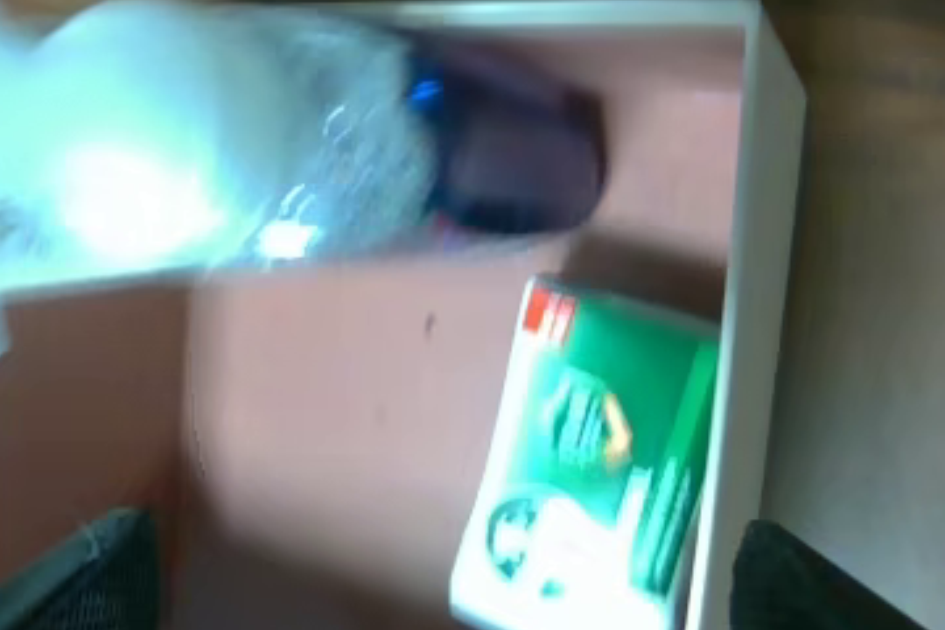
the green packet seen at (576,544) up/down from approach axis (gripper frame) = Down 6.9 centimetres
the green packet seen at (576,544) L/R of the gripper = Right
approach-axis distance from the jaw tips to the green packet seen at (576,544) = 8.3 centimetres
